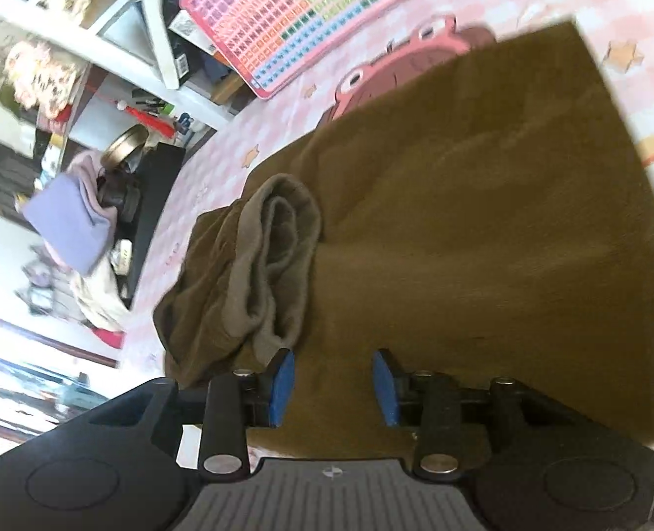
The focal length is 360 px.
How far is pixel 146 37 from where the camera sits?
52.0cm

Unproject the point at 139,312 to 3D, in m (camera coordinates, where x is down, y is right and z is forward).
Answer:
(0.079, -0.316, 0.562)

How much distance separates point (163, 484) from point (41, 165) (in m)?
1.29

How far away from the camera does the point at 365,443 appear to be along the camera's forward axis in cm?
15.9

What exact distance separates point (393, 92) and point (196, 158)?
1.784 feet

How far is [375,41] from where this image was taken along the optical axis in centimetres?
32.7

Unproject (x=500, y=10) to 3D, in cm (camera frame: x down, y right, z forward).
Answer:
(-19.9, 13.4, 21.2)

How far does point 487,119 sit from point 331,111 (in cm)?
19.3

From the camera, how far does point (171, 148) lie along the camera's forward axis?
736mm

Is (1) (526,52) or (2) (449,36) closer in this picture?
(1) (526,52)

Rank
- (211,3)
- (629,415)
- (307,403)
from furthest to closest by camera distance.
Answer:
(211,3) → (307,403) → (629,415)

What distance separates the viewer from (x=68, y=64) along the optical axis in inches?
18.46

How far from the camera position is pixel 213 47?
1.540 feet

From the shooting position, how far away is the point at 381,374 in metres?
0.12

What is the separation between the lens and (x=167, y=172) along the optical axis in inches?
28.14

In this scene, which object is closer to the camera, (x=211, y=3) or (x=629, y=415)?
(x=629, y=415)

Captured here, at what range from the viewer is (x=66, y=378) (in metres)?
2.51

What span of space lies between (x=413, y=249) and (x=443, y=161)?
0.05 meters

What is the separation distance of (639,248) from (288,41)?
44.3 cm

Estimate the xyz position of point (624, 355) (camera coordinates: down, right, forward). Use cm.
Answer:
(3.0, 9.9, 9.0)

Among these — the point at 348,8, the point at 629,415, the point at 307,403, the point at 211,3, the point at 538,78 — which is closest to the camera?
the point at 629,415

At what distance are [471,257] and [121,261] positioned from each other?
25.96 inches

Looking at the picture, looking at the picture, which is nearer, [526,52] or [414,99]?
[526,52]
